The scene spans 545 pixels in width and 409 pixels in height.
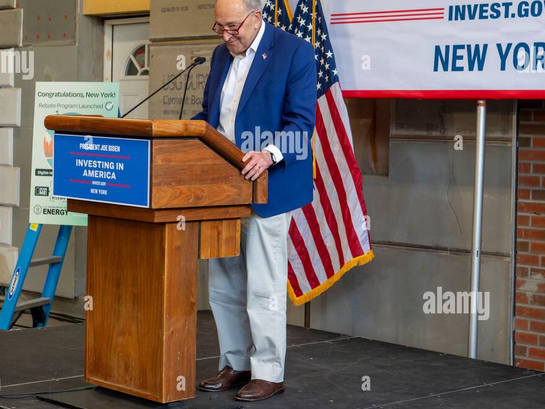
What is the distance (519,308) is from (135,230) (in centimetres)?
210

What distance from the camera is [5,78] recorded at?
7.17 metres

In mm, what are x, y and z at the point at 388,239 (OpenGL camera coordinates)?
(614, -186, -4922)

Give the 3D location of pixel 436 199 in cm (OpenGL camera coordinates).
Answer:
(84, 3, -473)

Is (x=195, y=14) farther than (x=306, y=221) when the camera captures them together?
Yes

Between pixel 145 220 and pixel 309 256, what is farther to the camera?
pixel 309 256

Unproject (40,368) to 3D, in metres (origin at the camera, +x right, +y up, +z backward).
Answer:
(-0.98, -0.69, -3.93)

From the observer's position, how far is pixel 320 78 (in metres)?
4.66

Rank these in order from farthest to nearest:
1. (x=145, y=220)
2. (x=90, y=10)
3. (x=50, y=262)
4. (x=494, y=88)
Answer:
(x=90, y=10) > (x=50, y=262) > (x=494, y=88) > (x=145, y=220)

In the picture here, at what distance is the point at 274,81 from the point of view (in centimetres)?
333

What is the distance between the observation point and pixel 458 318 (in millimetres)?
4595

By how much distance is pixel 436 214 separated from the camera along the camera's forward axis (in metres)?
4.72

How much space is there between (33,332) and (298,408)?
1963 millimetres

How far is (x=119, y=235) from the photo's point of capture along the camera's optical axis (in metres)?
3.28

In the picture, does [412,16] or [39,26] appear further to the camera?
[39,26]

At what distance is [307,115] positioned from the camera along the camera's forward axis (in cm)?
334

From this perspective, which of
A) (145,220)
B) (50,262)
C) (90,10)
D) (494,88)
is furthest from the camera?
(90,10)

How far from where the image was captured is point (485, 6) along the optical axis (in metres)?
4.11

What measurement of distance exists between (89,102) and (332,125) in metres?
1.39

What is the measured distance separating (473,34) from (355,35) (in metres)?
0.68

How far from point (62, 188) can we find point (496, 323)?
2254 mm

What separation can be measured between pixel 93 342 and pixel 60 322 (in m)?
3.33

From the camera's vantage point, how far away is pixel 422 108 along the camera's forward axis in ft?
15.6
